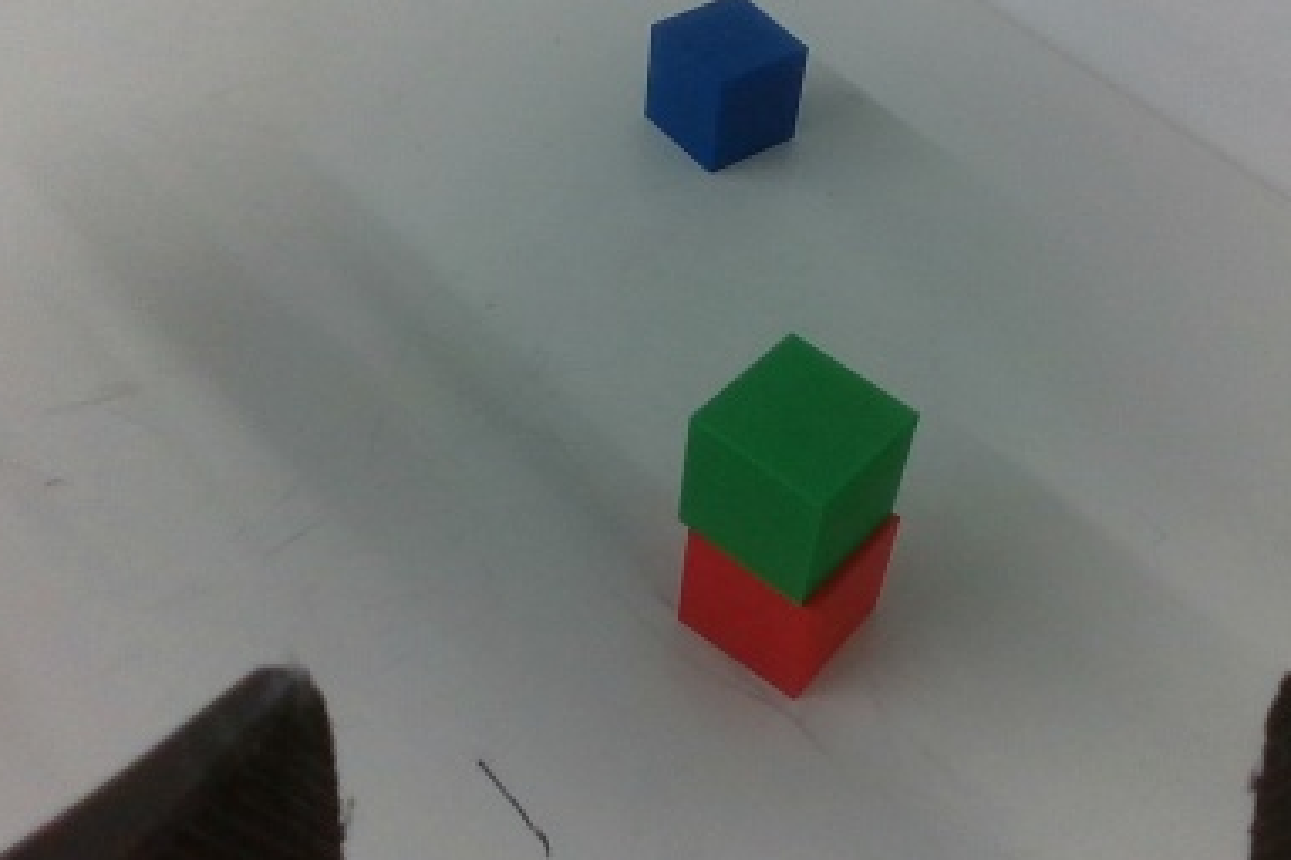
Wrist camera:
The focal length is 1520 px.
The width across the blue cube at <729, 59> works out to 0.08 meters.
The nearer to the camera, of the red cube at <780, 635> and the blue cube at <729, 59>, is the red cube.
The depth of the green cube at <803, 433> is 0.45 meters.
